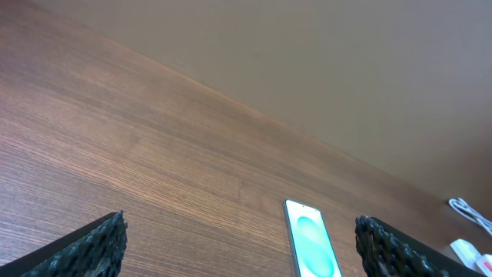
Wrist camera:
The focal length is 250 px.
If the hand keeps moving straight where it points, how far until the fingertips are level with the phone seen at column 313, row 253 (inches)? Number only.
6.3
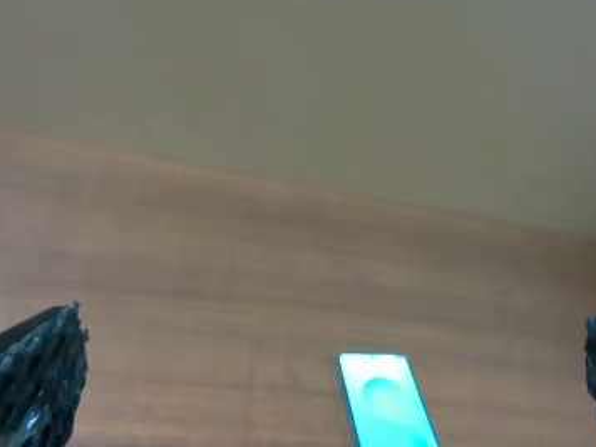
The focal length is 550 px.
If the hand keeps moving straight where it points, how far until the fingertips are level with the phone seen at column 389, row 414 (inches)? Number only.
9.0
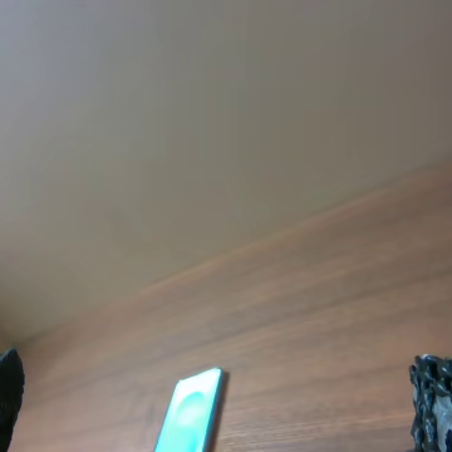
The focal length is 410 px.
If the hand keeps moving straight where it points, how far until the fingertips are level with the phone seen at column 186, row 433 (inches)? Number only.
8.3
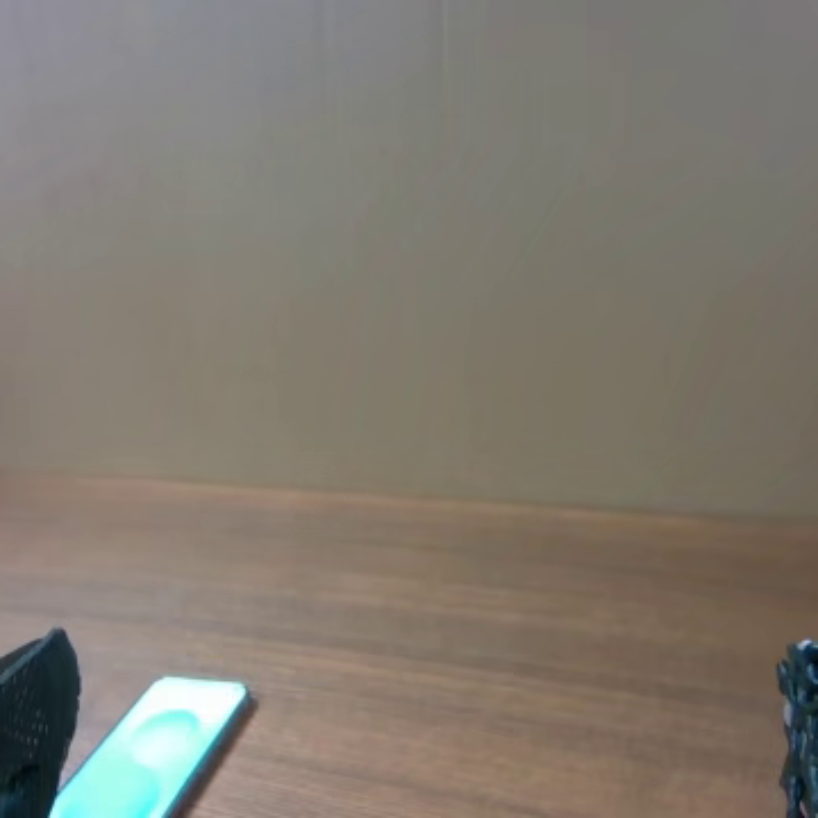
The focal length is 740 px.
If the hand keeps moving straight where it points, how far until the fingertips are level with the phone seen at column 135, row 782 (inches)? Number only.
7.8
